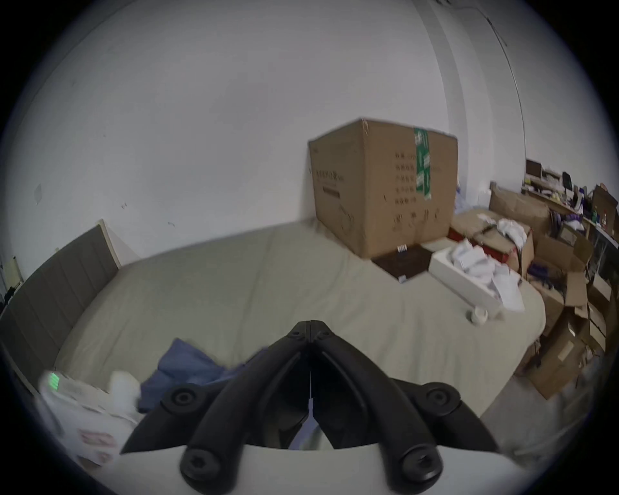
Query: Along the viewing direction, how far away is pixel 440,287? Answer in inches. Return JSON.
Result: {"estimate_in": 17.9}
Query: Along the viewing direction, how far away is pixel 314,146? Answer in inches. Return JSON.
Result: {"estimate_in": 35.8}
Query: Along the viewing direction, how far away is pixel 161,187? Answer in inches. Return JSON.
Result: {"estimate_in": 32.4}
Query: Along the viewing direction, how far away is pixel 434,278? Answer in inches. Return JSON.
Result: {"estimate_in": 19.5}
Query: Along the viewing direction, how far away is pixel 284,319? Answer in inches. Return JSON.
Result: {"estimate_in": 17.0}
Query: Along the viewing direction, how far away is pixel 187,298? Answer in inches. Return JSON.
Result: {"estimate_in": 20.8}
